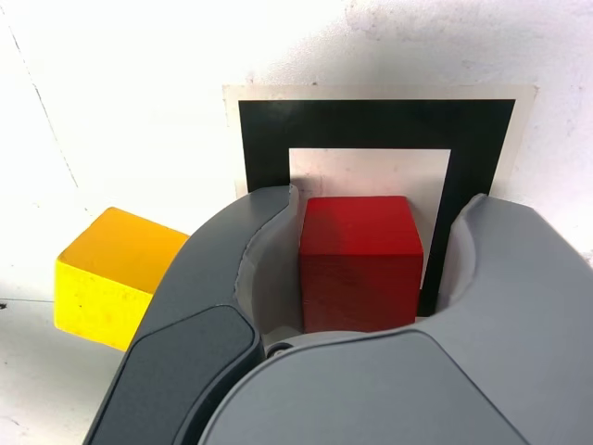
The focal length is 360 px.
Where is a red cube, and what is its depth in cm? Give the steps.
Position in the image: (360, 260)
Edge pixels: (299, 265), (422, 263)
Apparent span = sqrt((422 - 299)^2 + (265 - 263)^2) = 123 px
Actual span: about 4.0 cm
Depth = focal length * actual span / apparent span = 360 * 4.0 / 123 = 11.7 cm
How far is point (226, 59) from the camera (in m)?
0.126
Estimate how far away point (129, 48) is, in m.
0.127
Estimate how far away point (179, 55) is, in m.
0.127
